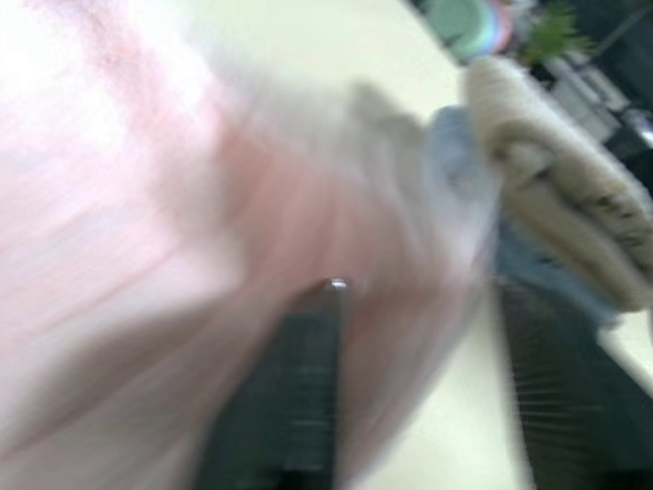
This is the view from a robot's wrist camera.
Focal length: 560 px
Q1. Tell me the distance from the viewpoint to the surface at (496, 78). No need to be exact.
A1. around 0.31 meters

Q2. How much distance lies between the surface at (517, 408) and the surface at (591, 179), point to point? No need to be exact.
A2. around 0.23 meters

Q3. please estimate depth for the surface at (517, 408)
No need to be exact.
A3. around 0.08 meters

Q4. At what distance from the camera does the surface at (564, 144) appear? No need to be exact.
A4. around 0.27 meters

